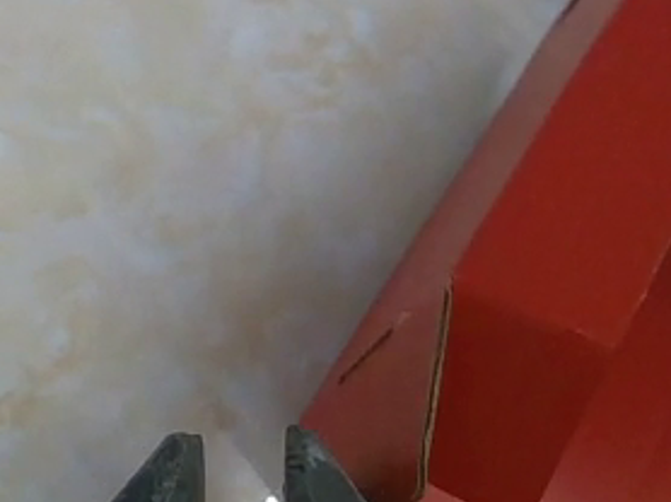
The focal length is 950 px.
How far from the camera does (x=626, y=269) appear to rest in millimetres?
133

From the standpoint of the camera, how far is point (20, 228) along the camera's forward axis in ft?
0.723

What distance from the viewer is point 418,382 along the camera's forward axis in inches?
5.57

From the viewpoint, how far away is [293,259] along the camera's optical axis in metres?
0.242

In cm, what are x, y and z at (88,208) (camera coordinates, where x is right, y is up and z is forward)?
(-6.1, 1.0, 22.9)

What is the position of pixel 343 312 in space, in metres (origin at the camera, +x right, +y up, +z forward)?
(0.002, -0.016, 0.240)

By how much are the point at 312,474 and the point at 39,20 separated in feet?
0.574

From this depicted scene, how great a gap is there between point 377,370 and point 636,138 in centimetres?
5.5

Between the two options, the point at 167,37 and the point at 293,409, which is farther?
the point at 167,37

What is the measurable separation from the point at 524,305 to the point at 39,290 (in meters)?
0.127

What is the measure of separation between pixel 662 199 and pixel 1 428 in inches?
5.51

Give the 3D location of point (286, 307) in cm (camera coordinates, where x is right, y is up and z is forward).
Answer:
(-1.3, -1.4, 23.5)

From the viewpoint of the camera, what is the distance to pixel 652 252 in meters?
0.134

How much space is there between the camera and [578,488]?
0.777ft

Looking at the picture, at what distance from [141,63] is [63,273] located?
0.066 metres

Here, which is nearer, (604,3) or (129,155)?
(604,3)

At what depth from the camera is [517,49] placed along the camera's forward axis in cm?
30.3

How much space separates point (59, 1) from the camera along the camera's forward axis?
254 millimetres

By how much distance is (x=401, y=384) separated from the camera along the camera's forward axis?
149mm

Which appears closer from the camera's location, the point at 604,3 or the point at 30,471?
the point at 604,3

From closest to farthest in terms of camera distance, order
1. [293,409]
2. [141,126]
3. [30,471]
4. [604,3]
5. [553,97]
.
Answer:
1. [553,97]
2. [604,3]
3. [30,471]
4. [293,409]
5. [141,126]

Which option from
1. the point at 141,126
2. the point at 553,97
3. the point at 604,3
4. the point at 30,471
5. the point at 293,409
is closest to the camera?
the point at 553,97
